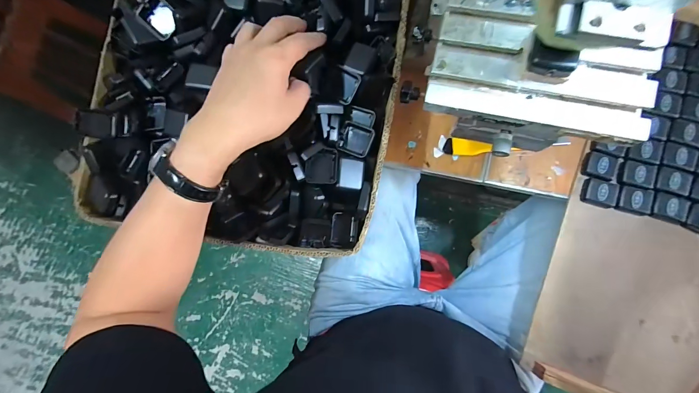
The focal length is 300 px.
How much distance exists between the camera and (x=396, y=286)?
0.55 metres

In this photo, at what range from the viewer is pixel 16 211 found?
133.0cm

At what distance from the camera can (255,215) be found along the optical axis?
1.279 ft

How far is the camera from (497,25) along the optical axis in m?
0.29

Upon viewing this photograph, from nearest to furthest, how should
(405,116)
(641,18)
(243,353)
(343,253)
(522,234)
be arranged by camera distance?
(641,18) < (343,253) < (405,116) < (522,234) < (243,353)

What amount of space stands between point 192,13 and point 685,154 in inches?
27.93

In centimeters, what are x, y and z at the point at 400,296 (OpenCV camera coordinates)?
(9.0, 17.7, 53.5)

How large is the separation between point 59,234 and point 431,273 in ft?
5.13

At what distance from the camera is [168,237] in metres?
0.29

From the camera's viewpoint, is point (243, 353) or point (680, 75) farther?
point (243, 353)

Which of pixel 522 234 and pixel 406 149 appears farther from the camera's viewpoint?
pixel 522 234

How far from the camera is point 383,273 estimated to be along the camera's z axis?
53.7 cm

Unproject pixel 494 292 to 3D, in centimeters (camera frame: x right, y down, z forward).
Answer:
(26.8, 17.7, 55.5)

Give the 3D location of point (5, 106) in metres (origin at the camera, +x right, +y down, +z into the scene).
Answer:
(-1.431, -0.374, 1.255)

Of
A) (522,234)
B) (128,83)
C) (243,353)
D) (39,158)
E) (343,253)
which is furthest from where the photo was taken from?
(39,158)

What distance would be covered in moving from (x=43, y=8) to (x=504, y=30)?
1.44 m

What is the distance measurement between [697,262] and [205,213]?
65.5cm

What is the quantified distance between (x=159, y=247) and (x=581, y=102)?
0.42m

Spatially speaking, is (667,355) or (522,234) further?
(522,234)

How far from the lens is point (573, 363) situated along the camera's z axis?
0.44 m

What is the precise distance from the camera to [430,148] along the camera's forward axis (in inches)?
19.87

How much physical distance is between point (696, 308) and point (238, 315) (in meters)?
1.24

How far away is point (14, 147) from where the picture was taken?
1.33 m
